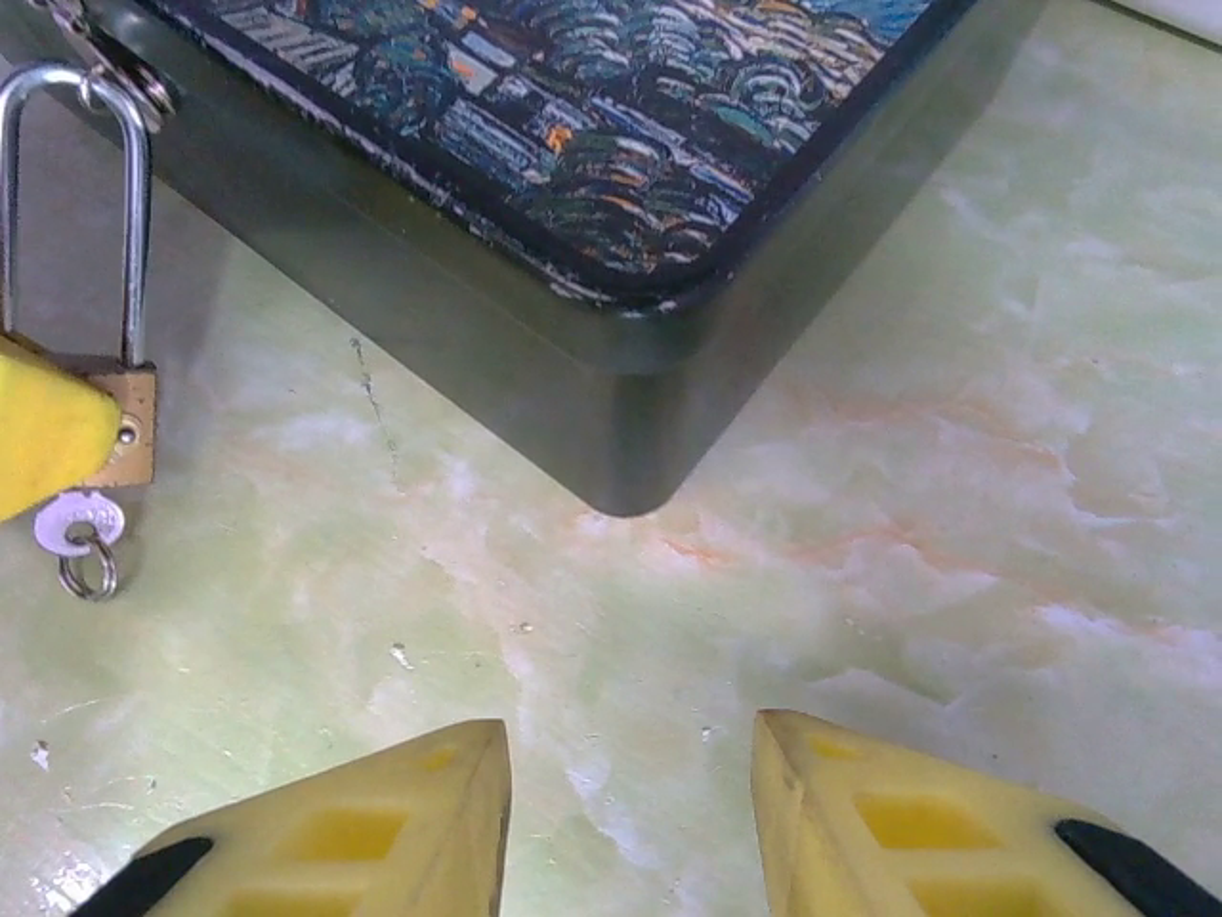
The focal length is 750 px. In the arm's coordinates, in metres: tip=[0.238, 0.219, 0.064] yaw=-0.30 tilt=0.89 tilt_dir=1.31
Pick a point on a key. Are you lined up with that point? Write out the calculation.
Key: at (81, 518)
Spot straight below the gripper: (646, 776)
Gap right in the image: about -0.119 m
Gap up in the image: about 0.053 m
Image right, in the arm's axes = (cos(yaw), sin(yaw)) = (cos(-0.30), sin(-0.30)) = (0.955, -0.296)
Image up, in the arm's axes = (-sin(yaw), cos(yaw)) = (0.296, 0.955)
Move = gap right * image right + gap up * image up = -0.119 * (0.955, -0.296) + 0.053 * (0.296, 0.955) = (-0.098, 0.086) m
New position = tip + move = (0.238, 0.219) + (-0.098, 0.086) = (0.140, 0.305) m
Distance to move = sqrt((-0.098)^2 + 0.086^2) = 0.130 m
Lined up (within 0.02 m)? 0.130 >= 0.02, so no
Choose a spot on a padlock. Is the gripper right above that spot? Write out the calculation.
Padlock: at (123, 405)
Spot straight below the gripper: (646, 776)
Gap right in the image: about -0.102 m
Gap up in the image: about 0.070 m
Image right, in the arm's axes = (cos(yaw), sin(yaw)) = (cos(-0.30), sin(-0.30)) = (0.955, -0.296)
Image up, in the arm's axes = (-sin(yaw), cos(yaw)) = (0.296, 0.955)
Move = gap right * image right + gap up * image up = -0.102 * (0.955, -0.296) + 0.070 * (0.296, 0.955) = (-0.077, 0.097) m
New position = tip + move = (0.238, 0.219) + (-0.077, 0.097) = (0.161, 0.316) m
Distance to move = sqrt((-0.077)^2 + 0.097^2) = 0.124 m
Lined up (within 0.02 m)? 0.124 >= 0.02, so no
